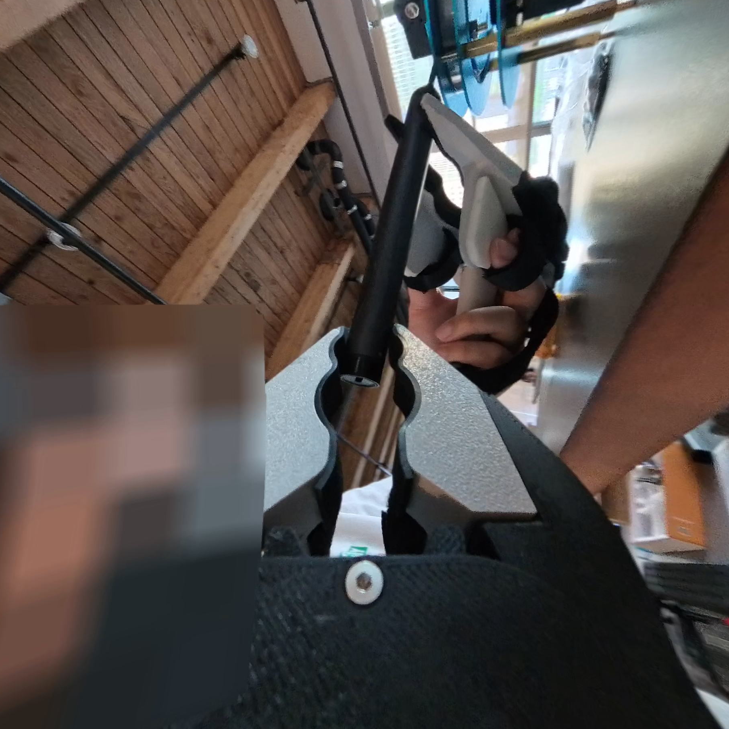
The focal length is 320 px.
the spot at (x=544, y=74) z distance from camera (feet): 9
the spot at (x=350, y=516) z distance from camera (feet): 1
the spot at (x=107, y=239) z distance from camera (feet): 6
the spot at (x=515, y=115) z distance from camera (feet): 10
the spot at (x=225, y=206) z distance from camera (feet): 8
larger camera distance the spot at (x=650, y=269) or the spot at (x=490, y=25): spot at (x=490, y=25)
